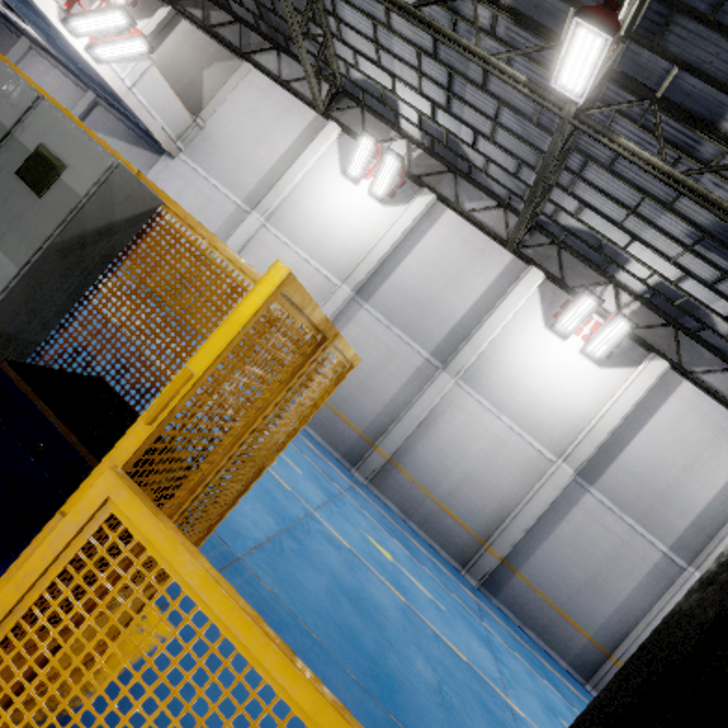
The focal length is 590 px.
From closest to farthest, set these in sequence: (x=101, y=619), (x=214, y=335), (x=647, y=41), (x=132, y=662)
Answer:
1. (x=214, y=335)
2. (x=101, y=619)
3. (x=132, y=662)
4. (x=647, y=41)

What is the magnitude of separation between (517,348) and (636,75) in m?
8.53

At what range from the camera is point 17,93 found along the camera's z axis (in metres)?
3.29

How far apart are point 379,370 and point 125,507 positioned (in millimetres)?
16482

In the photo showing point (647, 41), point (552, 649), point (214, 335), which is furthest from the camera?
point (552, 649)

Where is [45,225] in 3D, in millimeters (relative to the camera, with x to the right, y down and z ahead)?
(-1815, -786, 3164)

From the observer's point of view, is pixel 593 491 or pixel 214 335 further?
pixel 593 491

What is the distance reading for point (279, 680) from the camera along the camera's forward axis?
150 centimetres

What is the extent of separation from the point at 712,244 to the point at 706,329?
13.8 ft

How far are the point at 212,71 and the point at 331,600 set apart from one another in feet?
62.7

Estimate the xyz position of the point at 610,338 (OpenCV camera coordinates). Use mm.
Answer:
(6533, -716, 16878)

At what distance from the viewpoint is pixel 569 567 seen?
666 inches

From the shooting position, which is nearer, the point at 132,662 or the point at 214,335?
the point at 214,335

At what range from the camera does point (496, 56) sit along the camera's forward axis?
10894mm

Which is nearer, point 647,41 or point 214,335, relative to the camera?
point 214,335

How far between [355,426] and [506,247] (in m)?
6.92

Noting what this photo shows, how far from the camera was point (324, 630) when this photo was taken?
20.3 feet

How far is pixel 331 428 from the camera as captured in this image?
18.0 m

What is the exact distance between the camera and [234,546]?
617cm

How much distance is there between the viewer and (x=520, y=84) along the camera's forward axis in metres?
10.7

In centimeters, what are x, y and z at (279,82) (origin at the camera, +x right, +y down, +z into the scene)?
(-292, -957, 1954)

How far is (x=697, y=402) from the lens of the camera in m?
17.1

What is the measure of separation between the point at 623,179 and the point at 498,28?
418 centimetres
